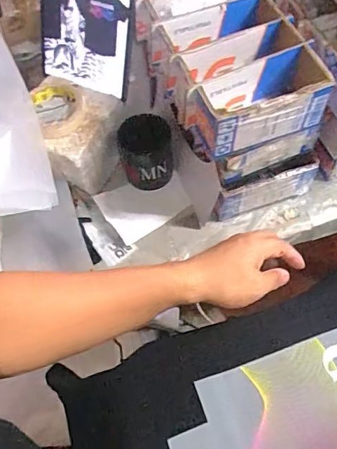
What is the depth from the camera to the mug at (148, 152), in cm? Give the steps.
Edge pixels: (145, 113), (145, 191)
Physical span across the line of sight ≈ 12.5 cm
Span in the image = 191 - 113 = 78 px
Focal length ≈ 440 px
Depth = focal length · physical span / span in the image = 440 · 12.5 / 78 = 70.5 cm
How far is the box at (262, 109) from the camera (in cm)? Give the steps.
Edge pixels: (191, 127), (332, 76)
Physical span across the line of sight ≈ 18.6 cm
Span in the image = √((332 - 191)² + (127 - 76)²) = 150 px
Depth = focal length · physical span / span in the image = 440 · 18.6 / 150 = 54.6 cm
